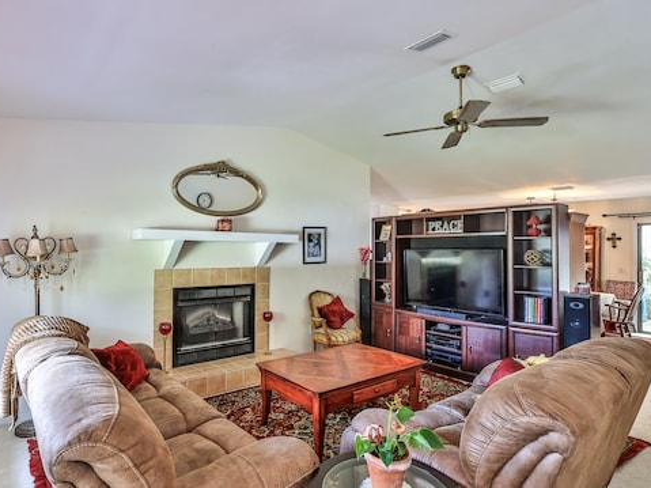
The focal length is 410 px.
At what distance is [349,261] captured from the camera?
557 cm

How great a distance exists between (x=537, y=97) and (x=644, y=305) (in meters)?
6.10

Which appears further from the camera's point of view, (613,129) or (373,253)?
(373,253)

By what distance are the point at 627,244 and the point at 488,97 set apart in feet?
18.9

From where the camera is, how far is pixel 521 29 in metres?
2.70

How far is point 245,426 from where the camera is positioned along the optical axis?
10.7ft

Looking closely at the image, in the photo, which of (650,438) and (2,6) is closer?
(2,6)

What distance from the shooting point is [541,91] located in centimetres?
355

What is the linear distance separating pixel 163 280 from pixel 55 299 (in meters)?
0.96

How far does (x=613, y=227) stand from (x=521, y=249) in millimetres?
4268

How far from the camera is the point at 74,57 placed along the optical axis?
227cm

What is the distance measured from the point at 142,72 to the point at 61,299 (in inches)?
82.5

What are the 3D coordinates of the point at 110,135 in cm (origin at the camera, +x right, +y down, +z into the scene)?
(-202, -102, 368)

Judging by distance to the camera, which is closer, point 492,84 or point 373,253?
point 492,84

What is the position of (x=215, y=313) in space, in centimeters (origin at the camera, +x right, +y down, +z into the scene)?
(-122, 76, 440)

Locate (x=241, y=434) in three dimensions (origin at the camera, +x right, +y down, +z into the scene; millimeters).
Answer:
(-458, 1021, 2170)

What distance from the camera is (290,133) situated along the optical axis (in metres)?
4.94

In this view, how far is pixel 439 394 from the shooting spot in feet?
13.8

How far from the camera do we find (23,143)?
10.7 ft

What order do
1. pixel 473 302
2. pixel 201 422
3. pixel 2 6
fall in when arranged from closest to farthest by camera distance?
pixel 2 6
pixel 201 422
pixel 473 302

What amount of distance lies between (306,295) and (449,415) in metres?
2.76

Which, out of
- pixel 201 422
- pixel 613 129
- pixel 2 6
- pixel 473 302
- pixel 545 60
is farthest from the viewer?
pixel 473 302

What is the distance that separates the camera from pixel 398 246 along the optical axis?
5.68m
